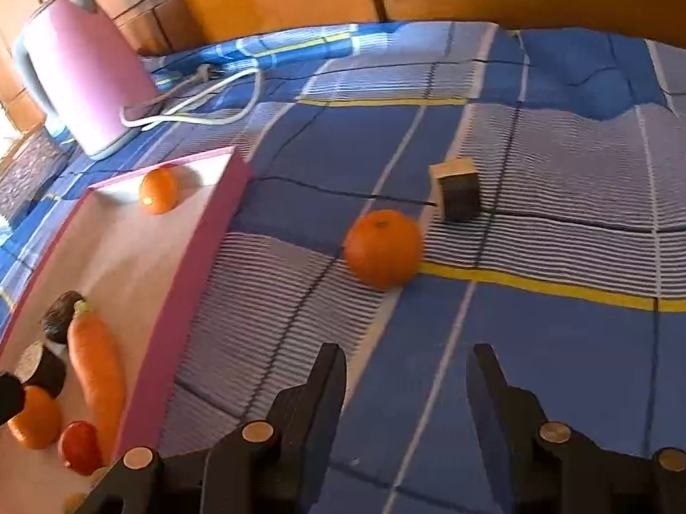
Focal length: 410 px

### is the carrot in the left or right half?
left

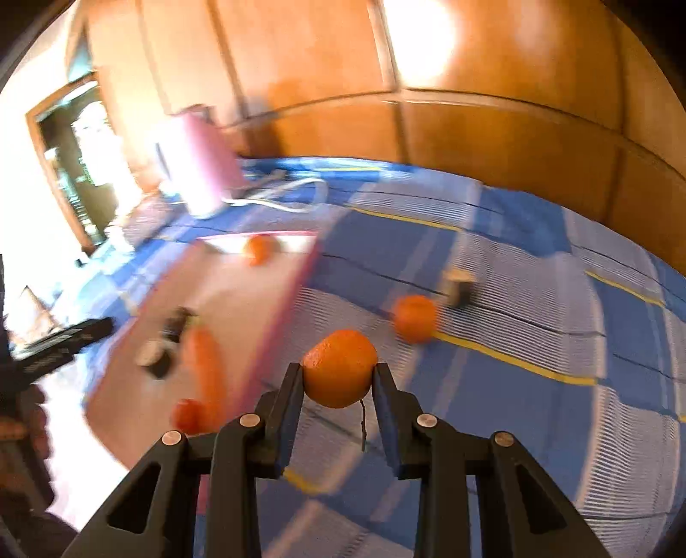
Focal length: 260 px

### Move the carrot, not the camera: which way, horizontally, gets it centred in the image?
right

